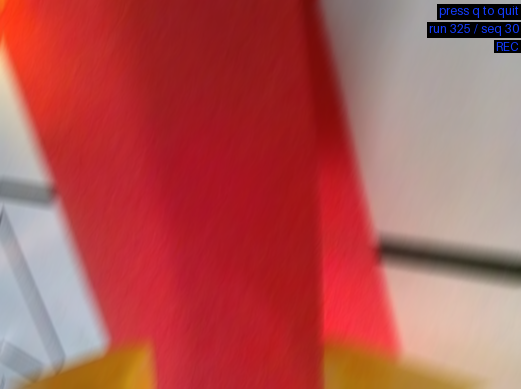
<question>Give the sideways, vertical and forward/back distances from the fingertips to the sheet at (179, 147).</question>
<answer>0.4 in left, 1.1 in up and 1.4 in forward, gripper frame.</answer>
